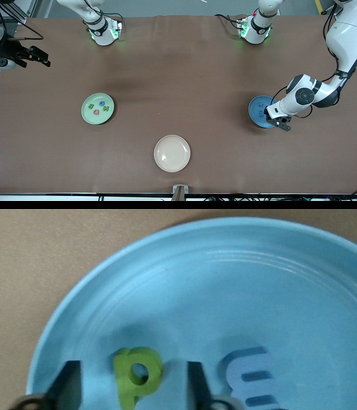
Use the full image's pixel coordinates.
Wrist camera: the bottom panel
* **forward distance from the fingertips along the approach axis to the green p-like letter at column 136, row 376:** 0.006 m
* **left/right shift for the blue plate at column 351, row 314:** right: 0.105 m
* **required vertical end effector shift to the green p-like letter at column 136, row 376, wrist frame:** up: 0.004 m
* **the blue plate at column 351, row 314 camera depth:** 0.153 m
